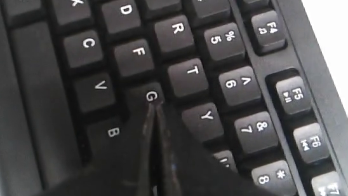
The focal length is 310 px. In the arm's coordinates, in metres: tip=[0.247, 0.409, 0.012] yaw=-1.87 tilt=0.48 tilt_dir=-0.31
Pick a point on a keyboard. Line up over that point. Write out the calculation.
Keyboard: pixel (126, 10)
Where the gripper would land: (154, 141)
Gap right in the picture: about -0.012 m
Gap up in the picture: about 0.054 m
Picture right, in the arm's axes = (cos(yaw), sin(yaw)) = (cos(-1.87), sin(-1.87)) = (-0.295, -0.956)
Picture up, in the arm's axes = (-sin(yaw), cos(yaw)) = (0.956, -0.295)
Move = gap right * picture right + gap up * picture up = -0.012 * (-0.295, -0.956) + 0.054 * (0.956, -0.295) = (0.055, -0.004) m
New position = tip + move = (0.247, 0.409) + (0.055, -0.004) = (0.302, 0.405) m
Length of the move = sqrt(0.055^2 + (-0.004)^2) = 0.055 m
Lined up already (within 0.02 m)? 0.055 >= 0.02, so no
